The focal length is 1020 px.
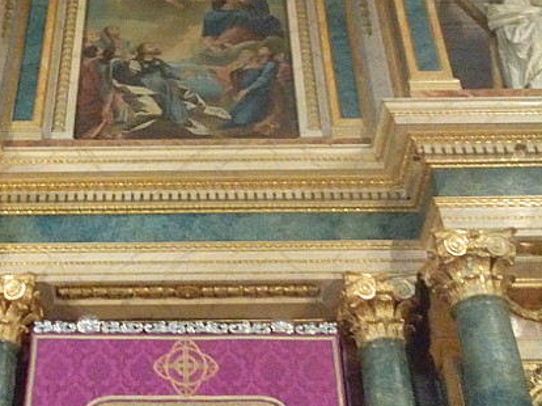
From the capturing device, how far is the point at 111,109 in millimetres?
8761

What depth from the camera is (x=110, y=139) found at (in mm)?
8424

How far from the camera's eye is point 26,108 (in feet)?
28.2

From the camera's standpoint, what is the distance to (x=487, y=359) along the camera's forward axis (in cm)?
659

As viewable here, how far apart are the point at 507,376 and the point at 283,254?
1.89m

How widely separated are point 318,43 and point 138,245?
9.22 ft

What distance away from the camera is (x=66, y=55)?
913 centimetres

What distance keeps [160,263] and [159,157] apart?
0.85 m

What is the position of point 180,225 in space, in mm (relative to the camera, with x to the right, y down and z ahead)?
(-691, 174, 7766)

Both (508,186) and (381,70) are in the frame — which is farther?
(381,70)

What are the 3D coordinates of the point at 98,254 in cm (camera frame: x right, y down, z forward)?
(-128, 39, 760)

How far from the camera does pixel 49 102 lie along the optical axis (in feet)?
28.6

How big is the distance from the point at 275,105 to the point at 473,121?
6.63ft

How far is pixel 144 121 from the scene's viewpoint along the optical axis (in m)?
8.69

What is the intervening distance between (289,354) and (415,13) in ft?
10.6

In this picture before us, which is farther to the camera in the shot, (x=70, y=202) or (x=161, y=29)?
(x=161, y=29)

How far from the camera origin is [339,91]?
8.86 metres

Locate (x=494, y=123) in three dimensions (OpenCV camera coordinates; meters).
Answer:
(1.60, -0.57, 7.48)

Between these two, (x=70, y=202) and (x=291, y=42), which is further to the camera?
(x=291, y=42)

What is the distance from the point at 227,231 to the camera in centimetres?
776

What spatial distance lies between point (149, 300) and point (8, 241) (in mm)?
1151
